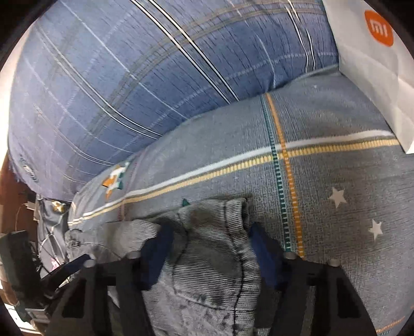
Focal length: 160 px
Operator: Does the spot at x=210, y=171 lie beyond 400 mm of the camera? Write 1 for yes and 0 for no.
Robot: 0
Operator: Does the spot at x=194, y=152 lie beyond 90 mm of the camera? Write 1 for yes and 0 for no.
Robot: 1
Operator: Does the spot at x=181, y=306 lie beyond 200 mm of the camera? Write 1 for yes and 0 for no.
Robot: 0
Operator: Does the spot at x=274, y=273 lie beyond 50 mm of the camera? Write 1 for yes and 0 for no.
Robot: 1
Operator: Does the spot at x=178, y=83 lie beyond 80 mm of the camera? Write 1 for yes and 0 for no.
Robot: 1
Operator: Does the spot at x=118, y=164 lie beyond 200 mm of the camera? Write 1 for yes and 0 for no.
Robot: 1
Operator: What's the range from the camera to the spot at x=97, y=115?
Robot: About 206 mm
